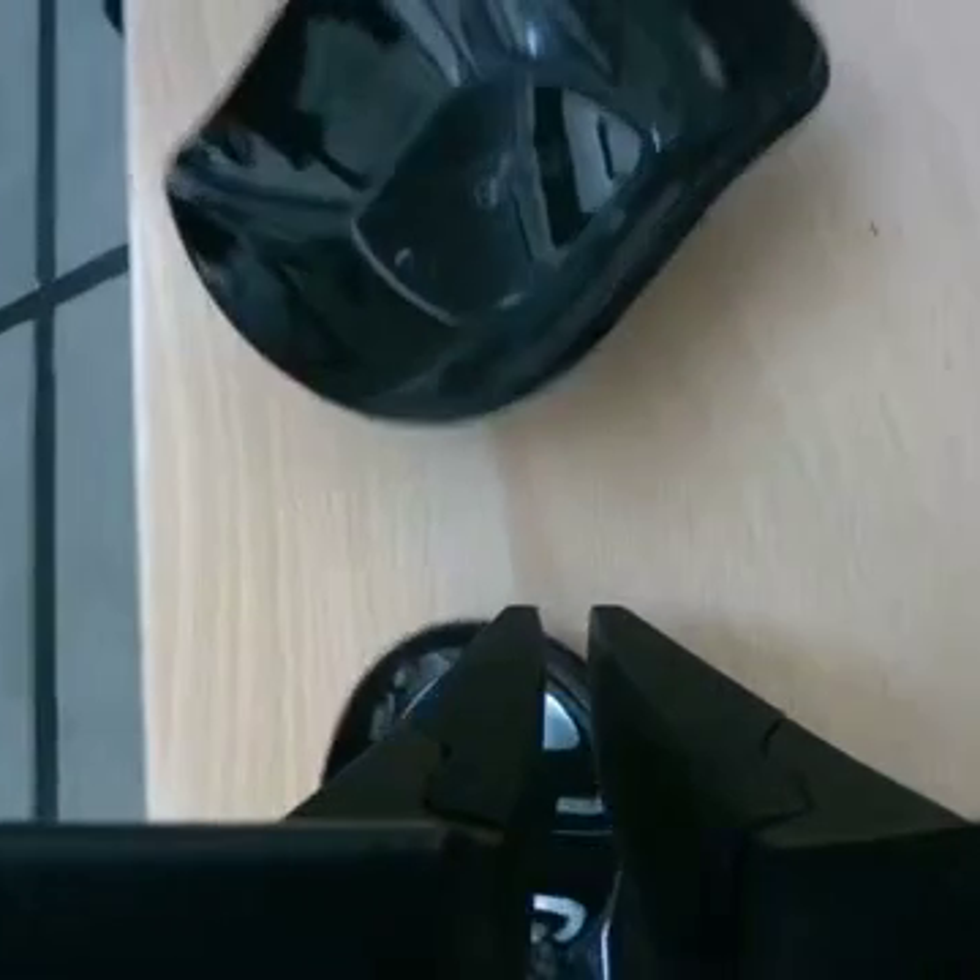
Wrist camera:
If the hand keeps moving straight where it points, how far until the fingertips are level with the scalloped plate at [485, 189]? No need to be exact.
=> 4 centimeters more.
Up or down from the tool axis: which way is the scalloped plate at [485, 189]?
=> You'd move up.
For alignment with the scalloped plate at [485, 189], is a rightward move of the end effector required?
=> nope
